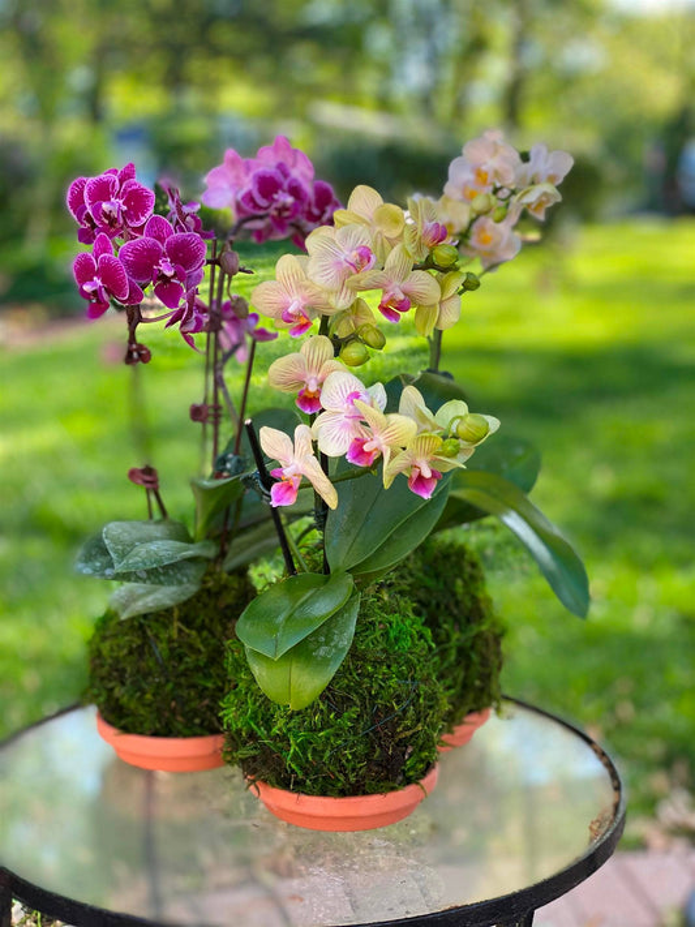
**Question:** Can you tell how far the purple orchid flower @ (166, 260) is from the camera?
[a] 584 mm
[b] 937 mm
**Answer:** [b]

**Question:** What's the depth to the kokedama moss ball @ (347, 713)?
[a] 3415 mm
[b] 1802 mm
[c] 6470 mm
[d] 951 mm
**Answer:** [d]

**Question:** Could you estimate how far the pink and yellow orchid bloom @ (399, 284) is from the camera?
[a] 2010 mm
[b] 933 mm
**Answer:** [b]

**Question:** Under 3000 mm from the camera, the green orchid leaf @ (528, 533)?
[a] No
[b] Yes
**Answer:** [b]

